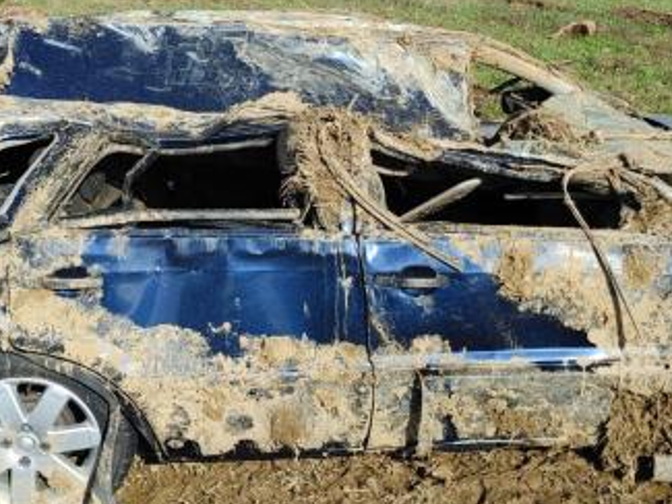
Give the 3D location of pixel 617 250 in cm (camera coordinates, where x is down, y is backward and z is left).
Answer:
(0, -361, -108)

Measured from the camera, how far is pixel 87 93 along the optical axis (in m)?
5.08

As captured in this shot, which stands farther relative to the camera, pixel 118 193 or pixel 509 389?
pixel 118 193

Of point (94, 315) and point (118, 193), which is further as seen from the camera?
point (118, 193)

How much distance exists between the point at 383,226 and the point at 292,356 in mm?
599

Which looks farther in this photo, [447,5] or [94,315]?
[447,5]

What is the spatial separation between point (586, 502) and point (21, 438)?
7.26ft

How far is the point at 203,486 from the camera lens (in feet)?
13.7

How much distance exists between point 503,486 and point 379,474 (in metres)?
0.53

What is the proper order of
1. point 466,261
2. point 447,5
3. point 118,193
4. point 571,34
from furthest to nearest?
point 447,5
point 571,34
point 118,193
point 466,261

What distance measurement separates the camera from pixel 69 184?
381 centimetres

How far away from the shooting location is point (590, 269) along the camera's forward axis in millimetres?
3609

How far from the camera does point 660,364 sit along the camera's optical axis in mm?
3674

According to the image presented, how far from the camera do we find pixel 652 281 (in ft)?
11.8

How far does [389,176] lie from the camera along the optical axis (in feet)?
14.4

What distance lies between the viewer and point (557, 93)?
5137mm

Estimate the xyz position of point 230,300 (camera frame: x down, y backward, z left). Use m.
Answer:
(0.18, -3.65, 0.39)

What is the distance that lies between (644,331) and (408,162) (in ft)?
3.85

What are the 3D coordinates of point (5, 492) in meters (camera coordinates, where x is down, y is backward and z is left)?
(0.93, -3.98, 1.27)

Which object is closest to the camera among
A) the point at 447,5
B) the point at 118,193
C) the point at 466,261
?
the point at 466,261

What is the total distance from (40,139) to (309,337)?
1.45 meters

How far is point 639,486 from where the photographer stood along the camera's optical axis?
3.92m

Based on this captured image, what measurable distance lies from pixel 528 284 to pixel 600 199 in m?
0.61
